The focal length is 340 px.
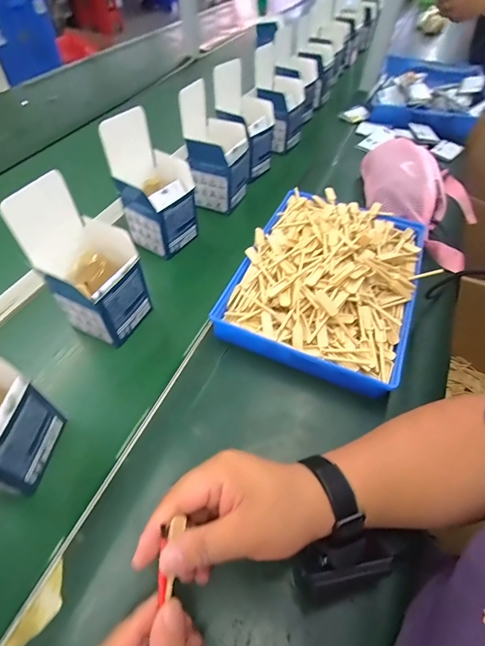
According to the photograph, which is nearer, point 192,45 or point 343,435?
point 343,435

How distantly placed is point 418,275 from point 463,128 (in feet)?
1.834

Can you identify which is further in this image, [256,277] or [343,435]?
[256,277]

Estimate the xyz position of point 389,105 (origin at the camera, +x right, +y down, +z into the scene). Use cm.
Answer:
(35.9, -53.2, 82.4)

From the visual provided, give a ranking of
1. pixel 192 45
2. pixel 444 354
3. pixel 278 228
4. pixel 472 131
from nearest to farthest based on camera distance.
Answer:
pixel 444 354 < pixel 278 228 < pixel 472 131 < pixel 192 45

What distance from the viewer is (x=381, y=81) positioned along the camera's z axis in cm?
85.0

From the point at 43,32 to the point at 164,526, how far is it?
2544mm

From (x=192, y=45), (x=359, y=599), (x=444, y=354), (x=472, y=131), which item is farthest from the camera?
(x=192, y=45)

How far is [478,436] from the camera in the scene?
0.296 m

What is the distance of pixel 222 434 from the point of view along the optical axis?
37.6 centimetres

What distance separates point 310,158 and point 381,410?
0.746 m

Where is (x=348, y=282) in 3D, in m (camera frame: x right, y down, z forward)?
(0.133, -0.051, 0.422)

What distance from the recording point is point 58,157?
823 millimetres

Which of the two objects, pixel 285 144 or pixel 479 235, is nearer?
pixel 285 144

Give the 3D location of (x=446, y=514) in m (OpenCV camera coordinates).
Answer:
(0.173, 0.162, 0.285)

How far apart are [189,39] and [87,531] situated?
4.454 feet

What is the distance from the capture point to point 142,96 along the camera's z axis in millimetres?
998

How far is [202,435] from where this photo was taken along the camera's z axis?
14.74 inches

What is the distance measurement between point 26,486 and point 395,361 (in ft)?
1.343

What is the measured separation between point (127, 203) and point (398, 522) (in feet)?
1.682

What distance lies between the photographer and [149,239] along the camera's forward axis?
1.754ft

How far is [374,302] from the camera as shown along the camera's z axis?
0.435 meters

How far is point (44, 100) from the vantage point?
33.69 inches
